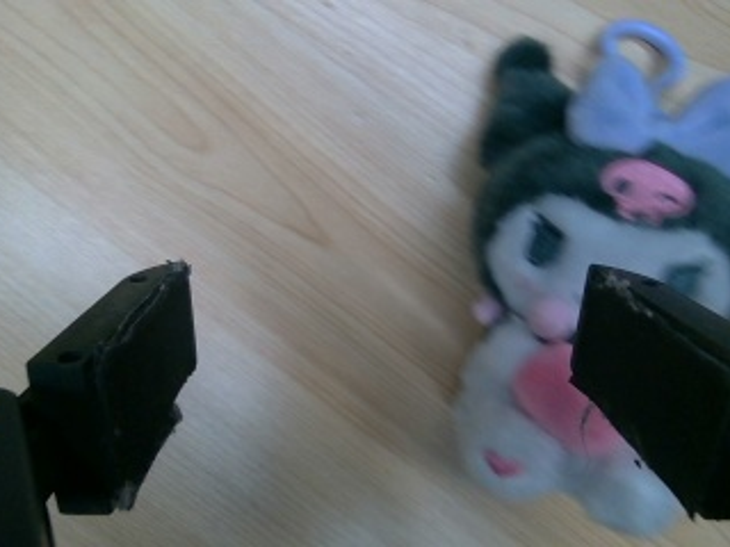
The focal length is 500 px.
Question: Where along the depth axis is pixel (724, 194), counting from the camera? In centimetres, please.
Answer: 11.9 centimetres

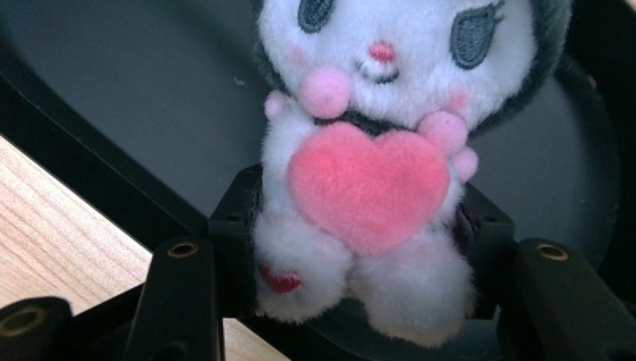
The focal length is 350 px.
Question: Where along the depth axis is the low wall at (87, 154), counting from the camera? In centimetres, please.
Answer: 12.7 centimetres

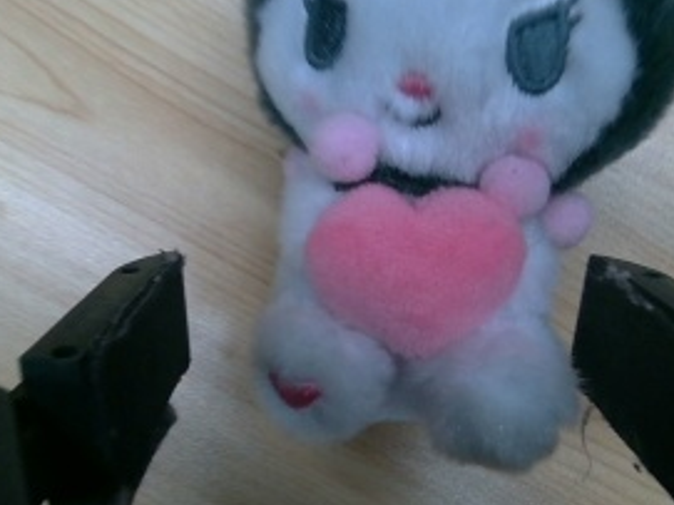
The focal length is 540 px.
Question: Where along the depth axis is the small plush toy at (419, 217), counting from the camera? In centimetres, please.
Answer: 7.6 centimetres

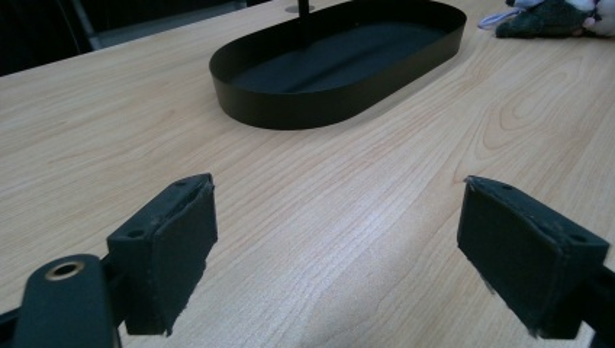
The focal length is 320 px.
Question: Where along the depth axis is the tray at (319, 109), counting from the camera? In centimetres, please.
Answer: 23.4 centimetres

